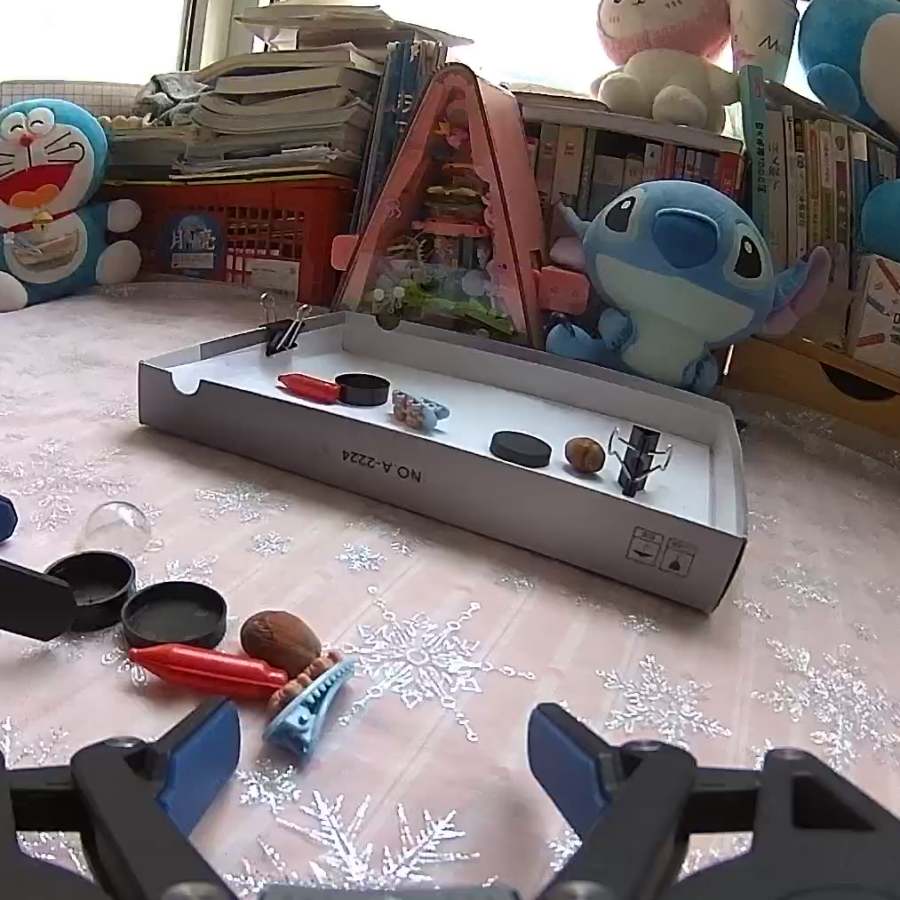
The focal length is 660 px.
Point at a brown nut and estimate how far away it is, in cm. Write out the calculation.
Position in the image: (276, 636)
Opposite edges: (245, 621), (315, 657)
Size in pixels = sqrt((315 - 245)^2 + (657 - 621)^2) = 79 px
Real size ≈ 2.3 cm
Depth = focal length * real size / size in pixels = 660 * 2.3 / 79 = 19.2 cm
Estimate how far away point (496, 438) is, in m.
0.350
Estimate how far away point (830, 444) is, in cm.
44.2
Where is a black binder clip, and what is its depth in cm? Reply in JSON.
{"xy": [642, 448], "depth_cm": 31.5}
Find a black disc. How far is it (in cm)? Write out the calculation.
Position in the image: (519, 443)
Opposite edges: (491, 439), (550, 458)
Size in pixels = sqrt((550 - 491)^2 + (458 - 439)^2) = 62 px
Real size ≈ 3.3 cm
Depth = focal length * real size / size in pixels = 660 * 3.3 / 62 = 35.1 cm
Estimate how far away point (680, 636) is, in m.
0.231
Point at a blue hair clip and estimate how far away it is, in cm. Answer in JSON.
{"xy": [297, 728], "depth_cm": 16.2}
